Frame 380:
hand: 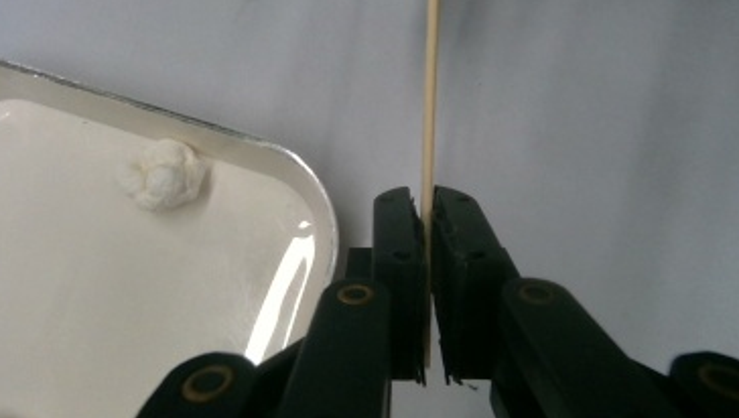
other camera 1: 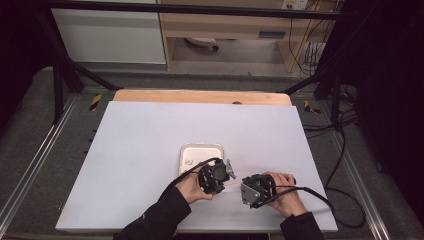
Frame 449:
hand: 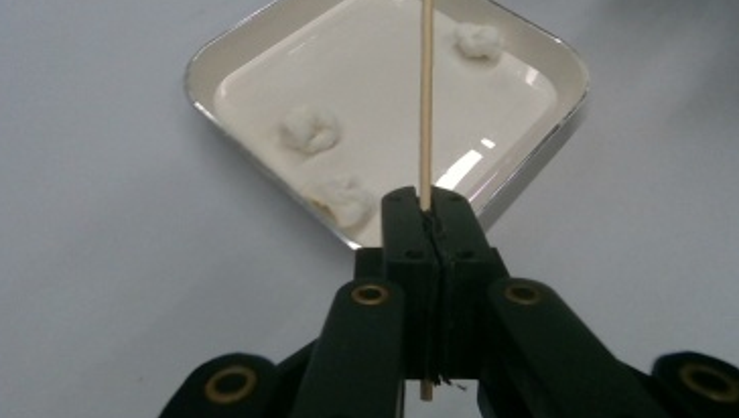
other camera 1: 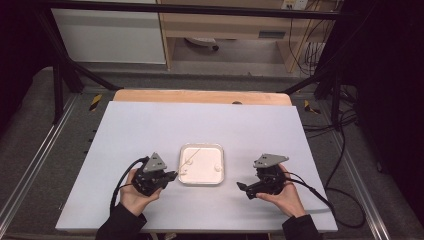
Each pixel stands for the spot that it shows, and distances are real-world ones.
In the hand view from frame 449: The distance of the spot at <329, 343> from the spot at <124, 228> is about 15.8 centimetres.
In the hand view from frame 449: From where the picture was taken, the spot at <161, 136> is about 20.7 centimetres away.
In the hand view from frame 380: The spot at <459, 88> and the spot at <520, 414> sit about 10.5 centimetres from each other.
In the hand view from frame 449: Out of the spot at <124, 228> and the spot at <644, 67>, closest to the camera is the spot at <124, 228>.
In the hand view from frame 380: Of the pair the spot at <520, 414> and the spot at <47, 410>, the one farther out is the spot at <47, 410>.
